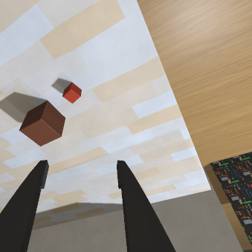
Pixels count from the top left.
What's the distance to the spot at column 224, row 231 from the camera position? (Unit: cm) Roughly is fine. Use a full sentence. Seen from the camera, the spot at column 224, row 231 lies at a depth of 54 centimeters.
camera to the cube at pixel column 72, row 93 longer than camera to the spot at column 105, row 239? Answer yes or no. No
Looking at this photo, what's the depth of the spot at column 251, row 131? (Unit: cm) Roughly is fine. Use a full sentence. The z-distance from the camera to the spot at column 251, row 131 is 137 centimeters.
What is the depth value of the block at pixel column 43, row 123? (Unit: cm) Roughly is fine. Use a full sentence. The camera is separated from the block at pixel column 43, row 123 by 23 centimeters.
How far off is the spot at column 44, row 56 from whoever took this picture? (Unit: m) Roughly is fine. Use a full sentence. The range from the camera to the spot at column 44, row 56 is 0.21 meters.
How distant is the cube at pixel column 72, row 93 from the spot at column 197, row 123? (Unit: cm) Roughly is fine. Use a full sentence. Measured in 3D, the distance from the spot at column 197, row 123 to the cube at pixel column 72, row 93 is 116 centimeters.
